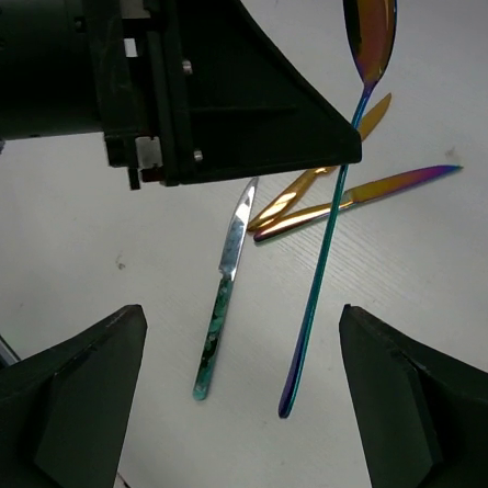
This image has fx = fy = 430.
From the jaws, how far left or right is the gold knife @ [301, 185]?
Right by 61 millimeters.
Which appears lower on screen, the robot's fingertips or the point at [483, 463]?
The point at [483, 463].
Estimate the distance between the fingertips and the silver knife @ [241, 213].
304 millimeters.
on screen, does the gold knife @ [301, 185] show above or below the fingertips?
Above.
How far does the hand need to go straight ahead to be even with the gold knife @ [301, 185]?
263 millimeters.
